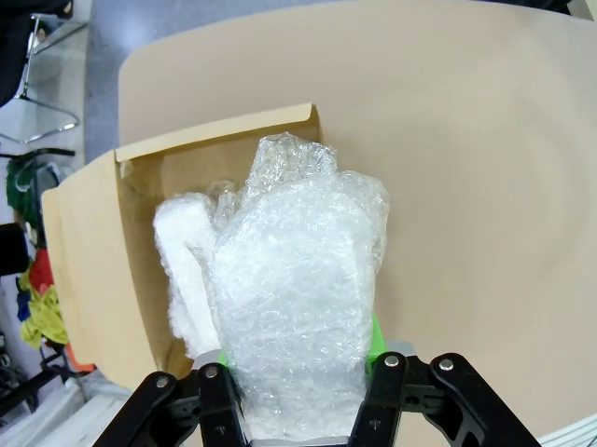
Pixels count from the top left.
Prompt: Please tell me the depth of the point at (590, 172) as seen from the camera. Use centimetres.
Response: 30.3 cm.

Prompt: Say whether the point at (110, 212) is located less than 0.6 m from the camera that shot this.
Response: Yes.

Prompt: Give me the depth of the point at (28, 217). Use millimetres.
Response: 1149 mm.

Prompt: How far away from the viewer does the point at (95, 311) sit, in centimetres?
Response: 32.3 cm.

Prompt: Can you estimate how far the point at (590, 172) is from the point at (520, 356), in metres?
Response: 0.243 m.

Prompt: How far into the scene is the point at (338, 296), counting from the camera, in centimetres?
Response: 10.2 cm.

